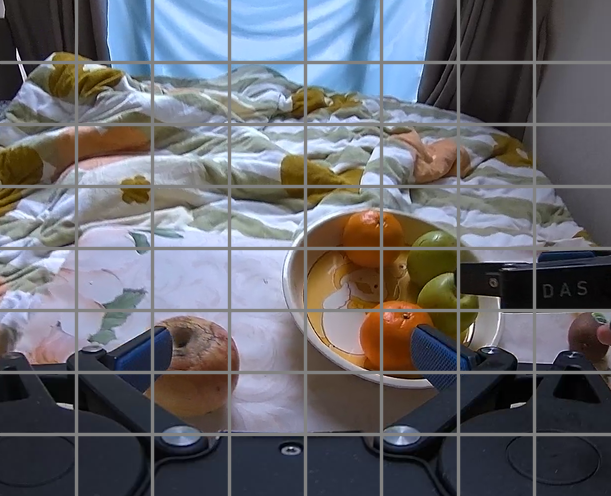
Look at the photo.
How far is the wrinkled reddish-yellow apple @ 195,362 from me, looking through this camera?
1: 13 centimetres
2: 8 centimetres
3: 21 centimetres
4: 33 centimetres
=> 3
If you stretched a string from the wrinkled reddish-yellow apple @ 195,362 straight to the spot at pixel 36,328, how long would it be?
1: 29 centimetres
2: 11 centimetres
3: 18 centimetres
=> 3
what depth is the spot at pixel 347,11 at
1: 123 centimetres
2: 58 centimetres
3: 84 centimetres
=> 1
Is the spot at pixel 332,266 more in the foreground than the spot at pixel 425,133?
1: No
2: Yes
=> 2
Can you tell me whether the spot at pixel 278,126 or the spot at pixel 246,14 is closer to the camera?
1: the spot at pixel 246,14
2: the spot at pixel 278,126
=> 2
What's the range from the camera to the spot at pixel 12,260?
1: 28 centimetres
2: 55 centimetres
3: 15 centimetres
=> 2
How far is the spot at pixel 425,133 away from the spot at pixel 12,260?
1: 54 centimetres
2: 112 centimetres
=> 2
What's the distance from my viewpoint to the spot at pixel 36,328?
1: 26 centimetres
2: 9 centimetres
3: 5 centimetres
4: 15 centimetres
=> 1
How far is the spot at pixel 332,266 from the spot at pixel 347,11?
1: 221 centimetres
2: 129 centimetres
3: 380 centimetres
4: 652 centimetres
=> 2
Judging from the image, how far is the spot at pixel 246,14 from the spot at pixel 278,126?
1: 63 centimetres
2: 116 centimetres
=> 1
